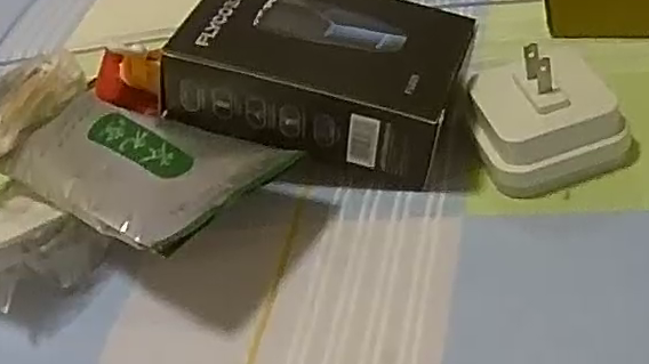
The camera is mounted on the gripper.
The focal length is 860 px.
Input: Pushing the white plug adapter located at (x=546, y=115) from its right side in the image, would it travel toward the middle or the edge of the photo?
(A) the edge
(B) the middle
Output: (B)
Input: If we cropped this photo down to only its left half, would the white plug adapter located at (x=546, y=115) still be in it?
(A) no
(B) yes
Output: (A)
